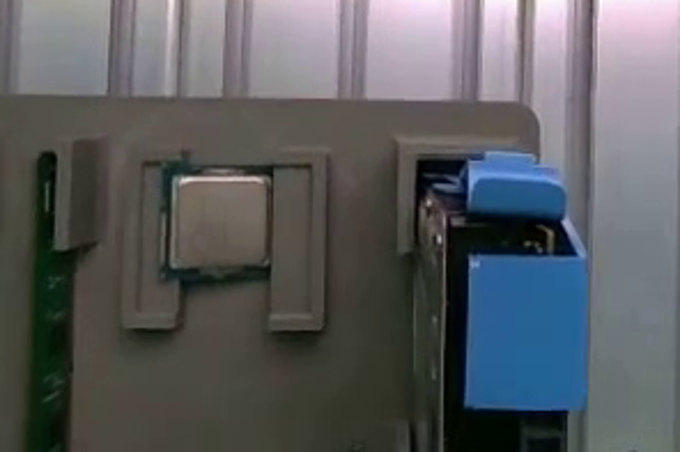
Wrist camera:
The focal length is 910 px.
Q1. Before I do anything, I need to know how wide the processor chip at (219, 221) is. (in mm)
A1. ~30 mm

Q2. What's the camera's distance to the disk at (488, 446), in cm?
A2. ~15.6 cm

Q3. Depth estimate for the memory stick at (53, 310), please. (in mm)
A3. ~282 mm

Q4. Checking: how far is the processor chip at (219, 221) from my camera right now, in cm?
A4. ~29.0 cm

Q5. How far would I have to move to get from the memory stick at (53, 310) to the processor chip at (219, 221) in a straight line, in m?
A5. ~0.058 m

